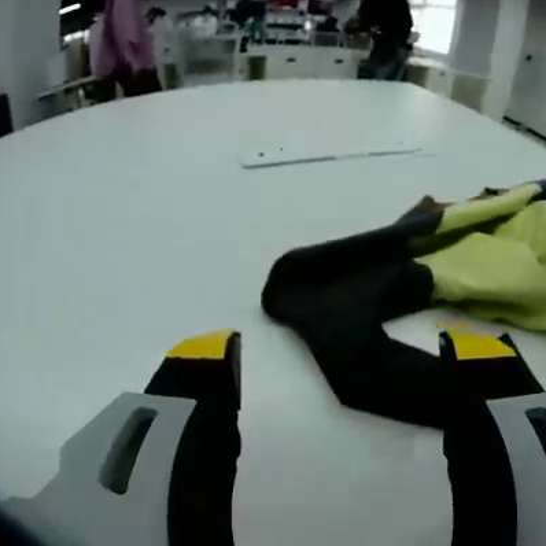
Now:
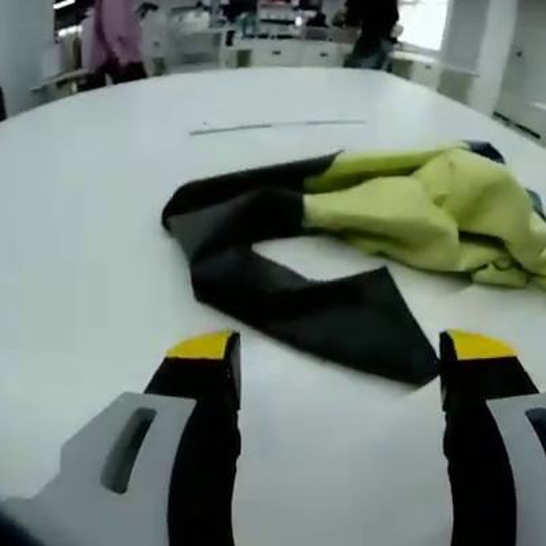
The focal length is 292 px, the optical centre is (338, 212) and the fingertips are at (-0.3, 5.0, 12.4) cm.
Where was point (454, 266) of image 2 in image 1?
out of view
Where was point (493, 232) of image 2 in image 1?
out of view
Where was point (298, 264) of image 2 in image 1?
[427, 343]
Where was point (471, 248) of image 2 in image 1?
out of view
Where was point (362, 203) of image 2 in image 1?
[481, 272]
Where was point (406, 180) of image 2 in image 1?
[513, 243]
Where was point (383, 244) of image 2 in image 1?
[501, 311]
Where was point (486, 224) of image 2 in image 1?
out of view
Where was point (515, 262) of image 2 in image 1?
out of view
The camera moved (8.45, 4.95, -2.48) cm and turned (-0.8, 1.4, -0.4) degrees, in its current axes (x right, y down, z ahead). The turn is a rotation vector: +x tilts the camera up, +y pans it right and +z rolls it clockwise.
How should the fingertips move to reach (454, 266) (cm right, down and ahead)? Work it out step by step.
In image 1: out of view, so can't triangulate
Estimated depth ≈ 19.7 cm
Right of the camera ≈ 8.4 cm
Down from the camera ≈ 3.9 cm
Offset = (right, down, depth) − fingertips = (8.4, 3.9, 19.7) − (-0.3, 5.0, 12.4) = (8.7, -1.1, 7.3) cm
Between the fingers? no
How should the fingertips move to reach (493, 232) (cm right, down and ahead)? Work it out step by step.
In image 1: out of view, so can't triangulate
Estimated depth ≈ 20.3 cm
Right of the camera ≈ 12.0 cm
Down from the camera ≈ 1.5 cm
Offset = (right, down, depth) − fingertips = (12.0, 1.5, 20.3) − (-0.3, 5.0, 12.4) = (12.3, -3.5, 7.9) cm
Between the fingers? no
